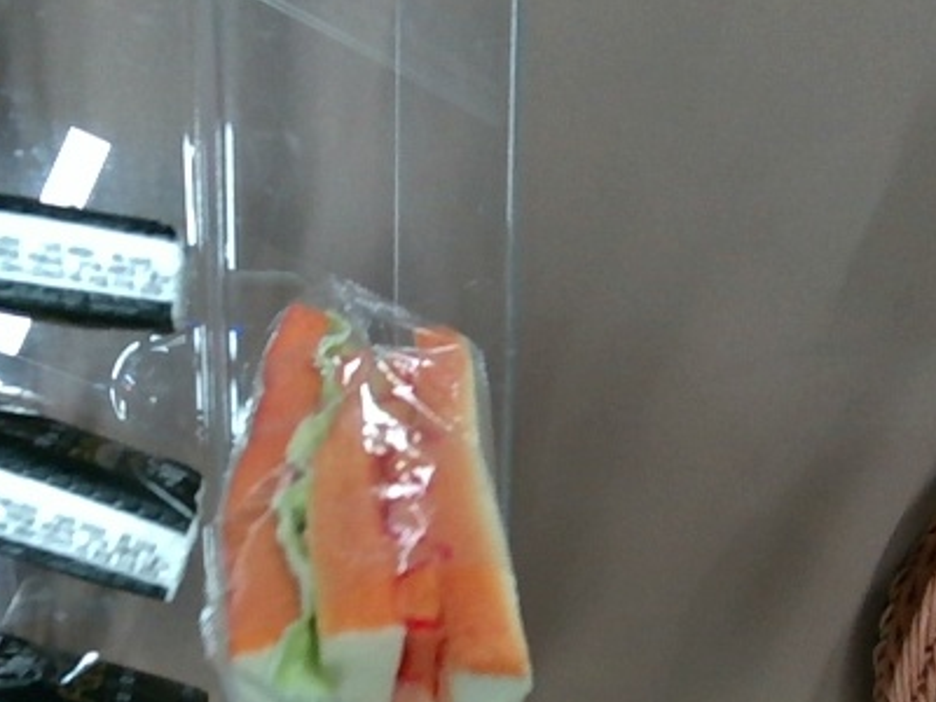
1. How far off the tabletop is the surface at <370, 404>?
Approximately 21 cm.
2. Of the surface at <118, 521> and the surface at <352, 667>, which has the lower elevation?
The surface at <118, 521>.
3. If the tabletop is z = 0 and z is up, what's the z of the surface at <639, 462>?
Approximately 0 cm.
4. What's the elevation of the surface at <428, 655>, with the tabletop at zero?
Approximately 25 cm.
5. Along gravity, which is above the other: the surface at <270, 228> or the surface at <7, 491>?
The surface at <7, 491>.
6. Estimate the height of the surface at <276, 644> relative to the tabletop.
Approximately 25 cm.
